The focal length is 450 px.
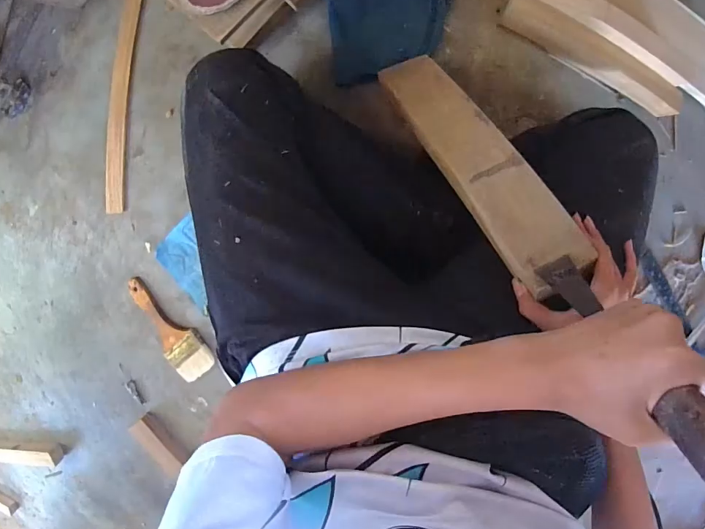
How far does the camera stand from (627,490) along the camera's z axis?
1.055 feet

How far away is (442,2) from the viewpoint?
21.91 inches

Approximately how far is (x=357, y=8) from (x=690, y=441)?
591 millimetres

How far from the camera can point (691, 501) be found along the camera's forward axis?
71.2 cm

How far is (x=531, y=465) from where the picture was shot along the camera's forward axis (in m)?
0.299

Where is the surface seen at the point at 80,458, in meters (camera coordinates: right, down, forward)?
(-0.577, 0.387, 0.748)

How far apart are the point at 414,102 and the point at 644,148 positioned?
0.284m

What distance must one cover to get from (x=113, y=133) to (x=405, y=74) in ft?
1.467

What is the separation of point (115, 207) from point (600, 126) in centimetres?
69.0

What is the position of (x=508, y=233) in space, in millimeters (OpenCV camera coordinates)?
(147, -30, 410)

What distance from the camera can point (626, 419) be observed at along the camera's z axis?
224 mm

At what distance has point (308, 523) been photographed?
0.303 meters

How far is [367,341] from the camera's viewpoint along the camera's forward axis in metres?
0.393

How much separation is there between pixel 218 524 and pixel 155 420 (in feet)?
1.841

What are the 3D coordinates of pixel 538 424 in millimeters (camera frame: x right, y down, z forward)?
(136, 118, 297)

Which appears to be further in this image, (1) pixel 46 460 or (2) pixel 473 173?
(1) pixel 46 460

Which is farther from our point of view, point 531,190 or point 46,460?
point 46,460

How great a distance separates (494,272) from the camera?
1.475ft

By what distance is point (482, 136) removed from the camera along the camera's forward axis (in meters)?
0.461

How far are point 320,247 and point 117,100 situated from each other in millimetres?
447
